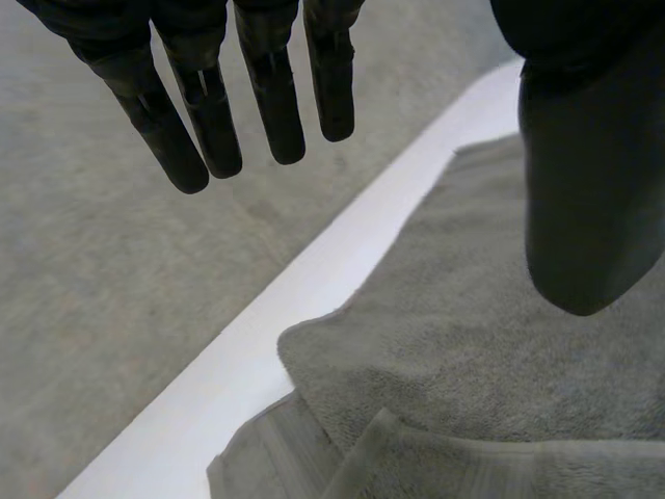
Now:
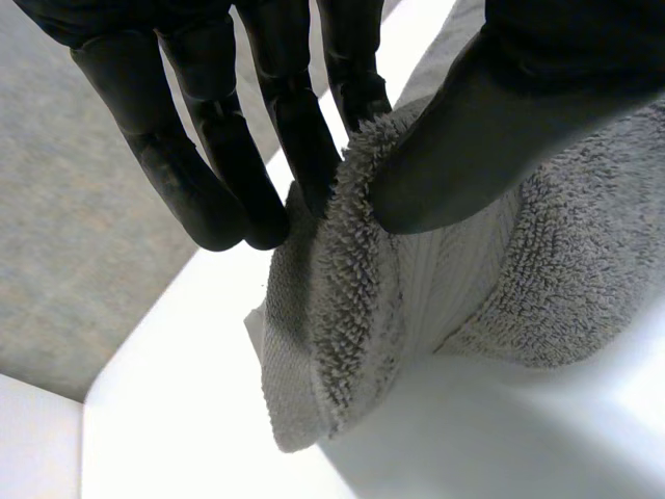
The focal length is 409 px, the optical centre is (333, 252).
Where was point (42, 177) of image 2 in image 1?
[23, 292]
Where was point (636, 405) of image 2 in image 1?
out of view
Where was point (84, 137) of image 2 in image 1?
[78, 256]
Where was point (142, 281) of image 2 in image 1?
[106, 411]
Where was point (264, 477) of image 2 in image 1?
out of view
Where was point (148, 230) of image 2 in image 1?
[123, 355]
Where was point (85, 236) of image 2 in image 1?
[54, 357]
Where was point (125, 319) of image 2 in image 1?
[75, 456]
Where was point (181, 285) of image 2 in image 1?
[147, 420]
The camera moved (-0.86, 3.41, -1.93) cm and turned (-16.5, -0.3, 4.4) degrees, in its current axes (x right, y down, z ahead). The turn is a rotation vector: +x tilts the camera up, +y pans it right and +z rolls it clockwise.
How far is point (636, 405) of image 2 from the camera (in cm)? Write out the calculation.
Same point in image 1: out of view, so can't triangulate
Estimated depth ≈ 22.0 cm
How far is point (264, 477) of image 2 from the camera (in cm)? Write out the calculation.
Same point in image 1: out of view, so can't triangulate
Estimated depth ≈ 34.4 cm
